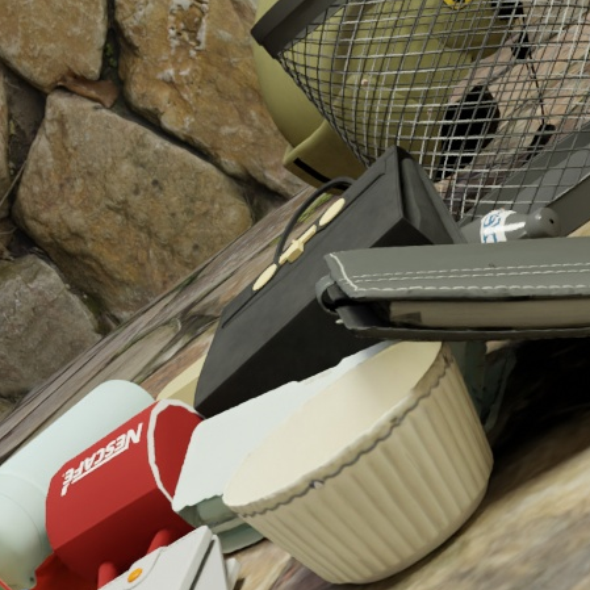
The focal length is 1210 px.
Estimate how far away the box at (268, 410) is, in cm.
62.8
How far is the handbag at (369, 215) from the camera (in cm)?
78.7
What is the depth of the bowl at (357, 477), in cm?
51.4
